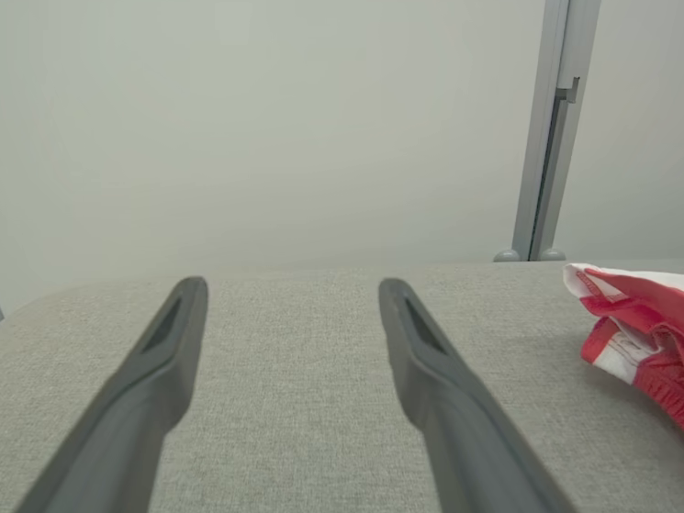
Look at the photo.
Does the spot at (x=357, y=216) lie farther from the camera than the spot at (x=168, y=56)?
yes
What's the spatial distance between the spot at (x=168, y=56) and the spot at (x=307, y=157)?
about 24.5 centimetres
Q: distance between the spot at (x=437, y=277) and the spot at (x=357, y=216)?
about 32.2 centimetres
Roughly how far is the spot at (x=487, y=356) from the spot at (x=16, y=290) in the actual scene?
about 87.8 centimetres
